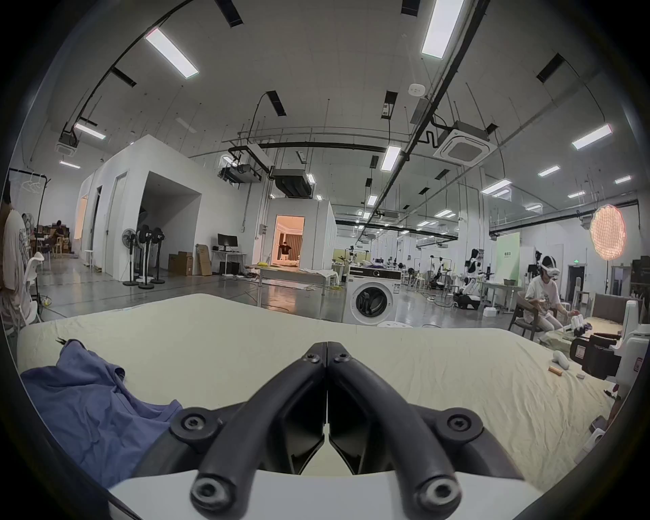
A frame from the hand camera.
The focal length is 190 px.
What's the range from the camera to point (430, 334)?
a) 0.5m
b) 0.3m
c) 0.8m
d) 1.3m
Answer:
c
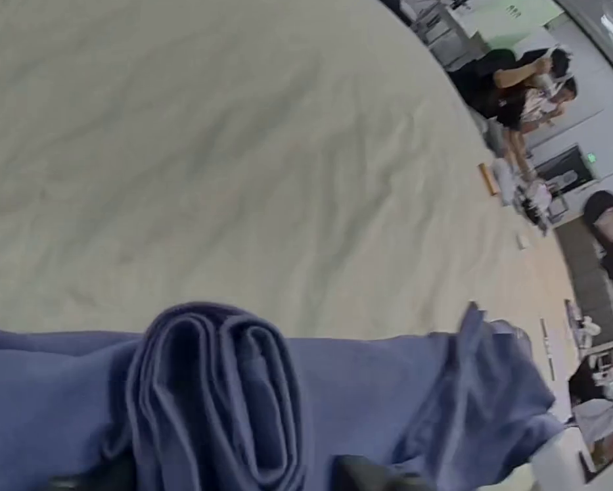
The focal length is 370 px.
What's the range from the camera to point (360, 185)?
a) 0.3m
b) 0.1m
c) 0.2m
d) 0.6m
Answer:
a
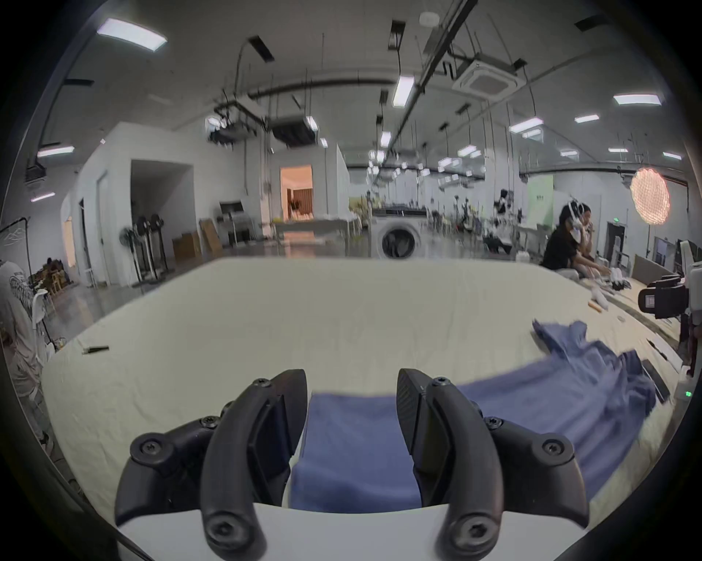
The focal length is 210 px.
What's the range from the camera to point (238, 243)?
a) 5.2m
b) 3.7m
c) 2.6m
Answer:
a
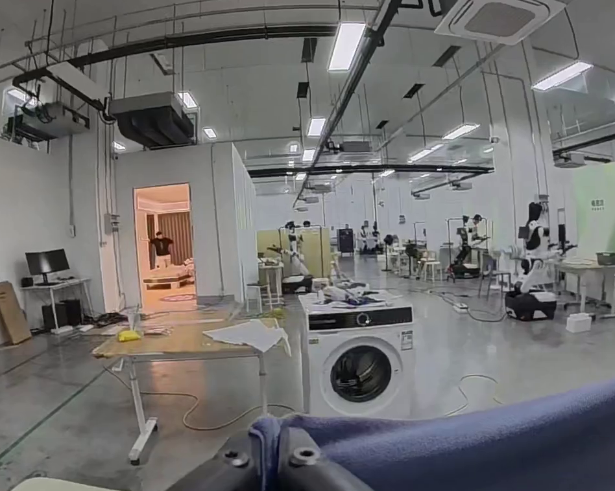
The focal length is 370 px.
What's the range from the camera to point (445, 54)?
a) 42.4m
b) 13.0m
c) 7.2m
d) 23.5m
Answer:
c
